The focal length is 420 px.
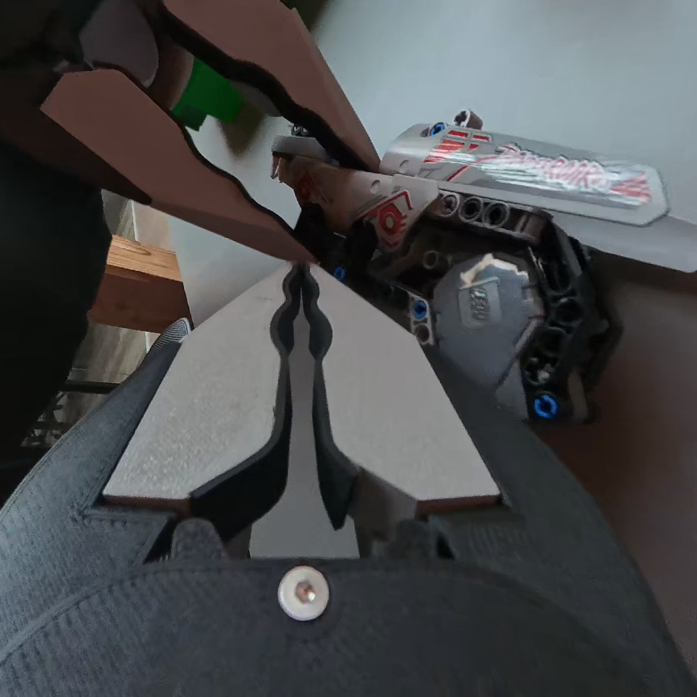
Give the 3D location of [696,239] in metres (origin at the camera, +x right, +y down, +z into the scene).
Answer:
(0.083, -0.028, 0.109)

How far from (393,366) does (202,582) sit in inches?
2.15

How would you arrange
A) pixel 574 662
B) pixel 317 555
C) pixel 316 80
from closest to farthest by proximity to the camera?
pixel 574 662 → pixel 316 80 → pixel 317 555

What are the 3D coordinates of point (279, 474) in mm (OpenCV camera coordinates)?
(-13, 22, 76)

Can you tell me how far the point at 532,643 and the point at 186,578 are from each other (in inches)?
1.57

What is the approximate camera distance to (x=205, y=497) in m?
0.065

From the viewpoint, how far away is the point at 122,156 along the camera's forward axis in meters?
0.118

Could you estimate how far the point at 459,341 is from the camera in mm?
122

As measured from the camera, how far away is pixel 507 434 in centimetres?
8.1

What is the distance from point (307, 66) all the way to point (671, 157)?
0.111m

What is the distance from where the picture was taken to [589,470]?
13.4 centimetres

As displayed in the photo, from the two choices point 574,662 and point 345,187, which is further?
point 345,187

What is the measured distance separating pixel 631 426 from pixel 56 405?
3563mm

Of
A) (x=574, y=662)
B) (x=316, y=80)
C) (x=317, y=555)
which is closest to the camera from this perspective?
(x=574, y=662)

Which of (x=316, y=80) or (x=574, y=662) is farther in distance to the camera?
(x=316, y=80)

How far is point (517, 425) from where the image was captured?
0.083m

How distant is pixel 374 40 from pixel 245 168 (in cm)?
15.0

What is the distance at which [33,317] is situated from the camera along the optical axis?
11.32 inches

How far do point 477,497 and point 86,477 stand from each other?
2.42 inches

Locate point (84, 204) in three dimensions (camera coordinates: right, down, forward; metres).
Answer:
(-0.184, -0.100, 0.260)

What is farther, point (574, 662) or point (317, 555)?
point (317, 555)

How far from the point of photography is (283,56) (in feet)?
0.404

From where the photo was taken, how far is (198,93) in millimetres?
341
